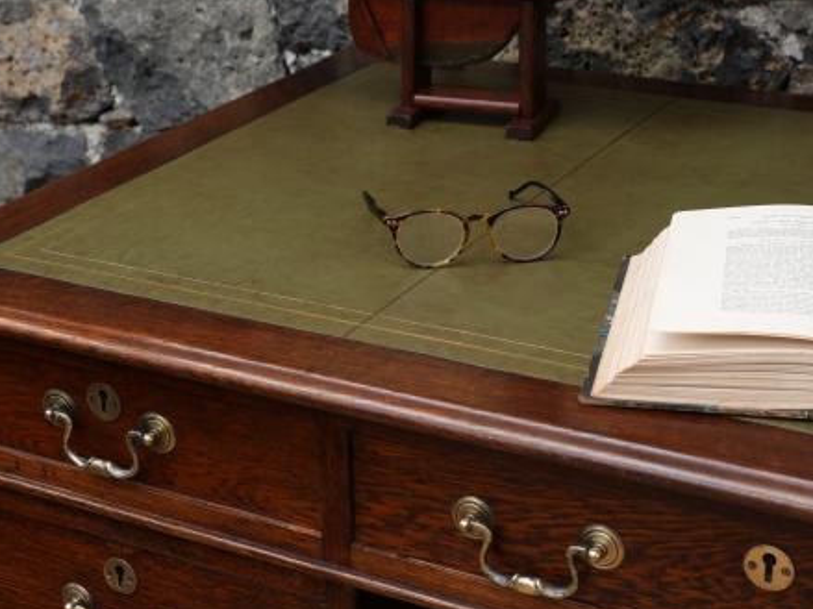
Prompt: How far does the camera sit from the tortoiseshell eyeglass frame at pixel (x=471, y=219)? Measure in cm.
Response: 170.5 cm.

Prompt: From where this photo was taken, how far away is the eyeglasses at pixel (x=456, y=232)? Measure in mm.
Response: 1717 mm.

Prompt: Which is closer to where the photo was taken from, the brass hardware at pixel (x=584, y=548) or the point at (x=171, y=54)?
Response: The brass hardware at pixel (x=584, y=548).

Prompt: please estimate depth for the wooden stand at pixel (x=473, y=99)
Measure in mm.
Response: 1982 mm.

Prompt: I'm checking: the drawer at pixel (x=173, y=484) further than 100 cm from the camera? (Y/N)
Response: Y.

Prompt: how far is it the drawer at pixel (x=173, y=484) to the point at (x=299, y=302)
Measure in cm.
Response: 16.0 cm.

